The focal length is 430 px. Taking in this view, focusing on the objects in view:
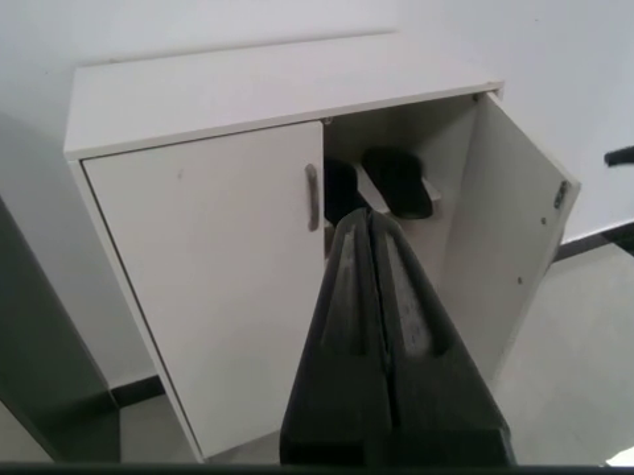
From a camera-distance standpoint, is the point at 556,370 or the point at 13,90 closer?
the point at 13,90

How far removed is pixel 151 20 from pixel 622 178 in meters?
1.254

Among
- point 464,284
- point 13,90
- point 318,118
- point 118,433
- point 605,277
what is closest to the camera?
point 318,118

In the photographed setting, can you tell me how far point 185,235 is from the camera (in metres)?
0.490

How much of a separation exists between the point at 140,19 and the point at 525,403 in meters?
1.085

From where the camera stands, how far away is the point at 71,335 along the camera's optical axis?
807mm

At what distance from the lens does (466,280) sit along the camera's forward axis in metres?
0.721

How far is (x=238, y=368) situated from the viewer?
660 mm

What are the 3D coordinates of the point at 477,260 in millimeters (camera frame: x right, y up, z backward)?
(249, -36, -676)

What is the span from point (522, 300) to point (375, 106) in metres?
0.346

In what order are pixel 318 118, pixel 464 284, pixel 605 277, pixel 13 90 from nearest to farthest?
pixel 318 118 → pixel 13 90 → pixel 464 284 → pixel 605 277

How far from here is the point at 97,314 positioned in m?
0.846

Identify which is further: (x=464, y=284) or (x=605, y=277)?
(x=605, y=277)

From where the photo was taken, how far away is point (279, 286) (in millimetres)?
586

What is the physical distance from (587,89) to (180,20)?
0.858 metres

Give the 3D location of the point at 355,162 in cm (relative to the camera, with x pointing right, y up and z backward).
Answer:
(7.1, 13.7, -80.4)

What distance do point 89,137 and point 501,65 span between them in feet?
2.454

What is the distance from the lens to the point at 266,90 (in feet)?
1.643

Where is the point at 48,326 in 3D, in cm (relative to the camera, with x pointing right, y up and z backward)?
(-42.9, -14.2, -71.4)

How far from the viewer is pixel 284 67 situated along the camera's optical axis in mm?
561

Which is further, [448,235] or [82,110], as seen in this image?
[448,235]

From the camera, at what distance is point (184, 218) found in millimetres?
476

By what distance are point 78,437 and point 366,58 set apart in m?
0.744
